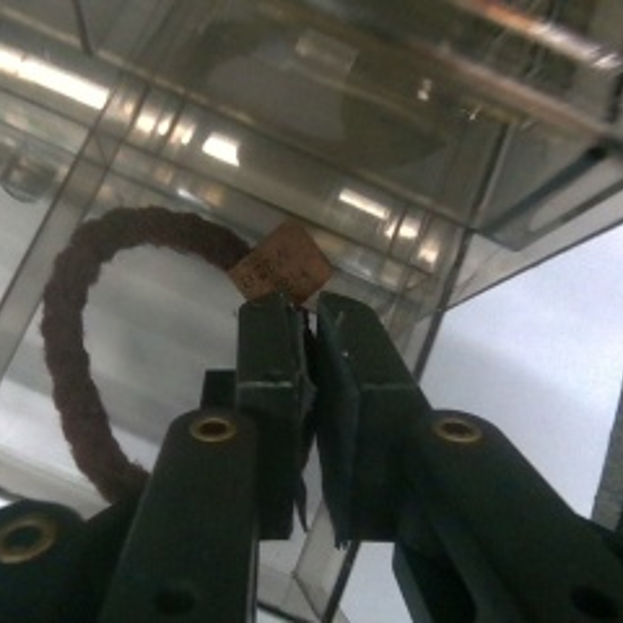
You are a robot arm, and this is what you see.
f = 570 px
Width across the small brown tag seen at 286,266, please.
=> Around 0.014 m.
